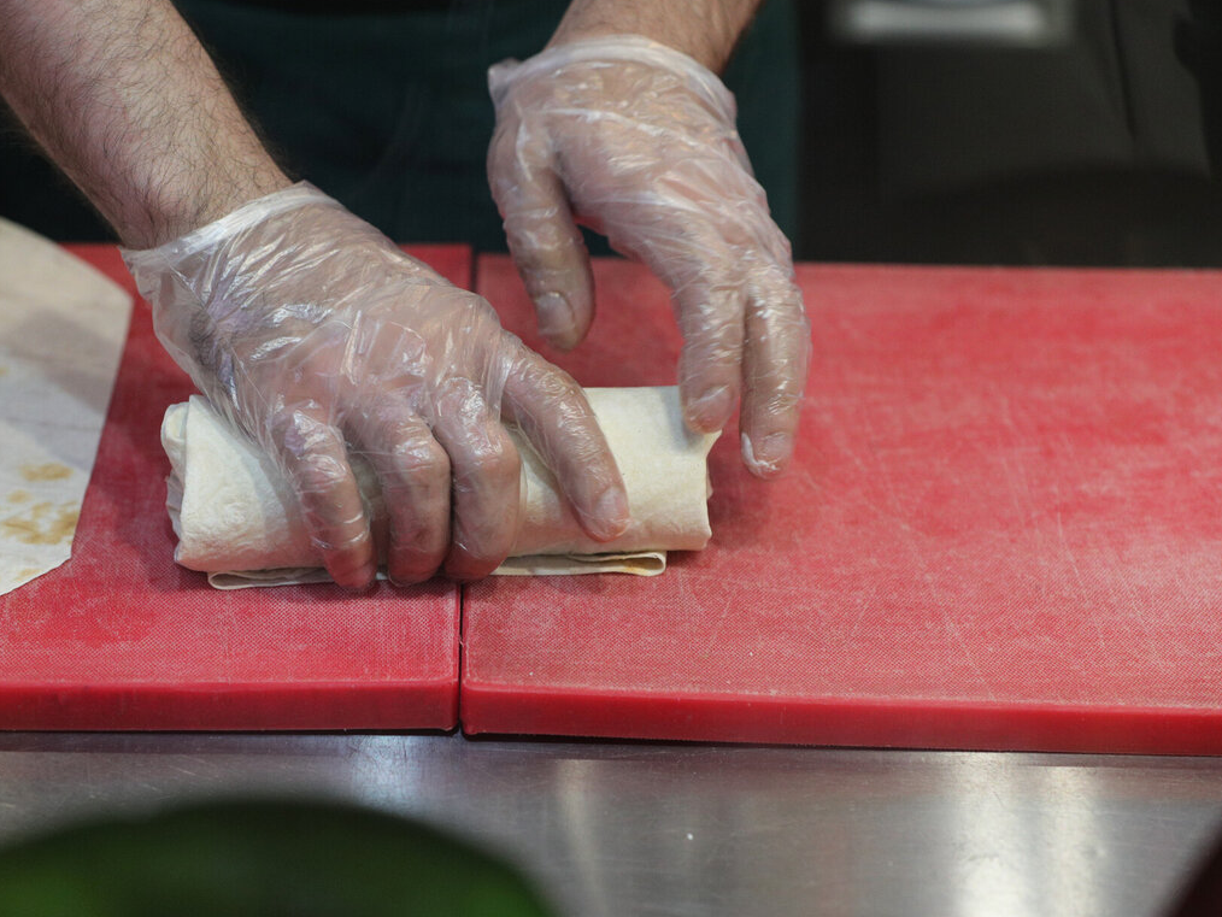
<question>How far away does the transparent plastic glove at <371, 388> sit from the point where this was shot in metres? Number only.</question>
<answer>0.623</answer>
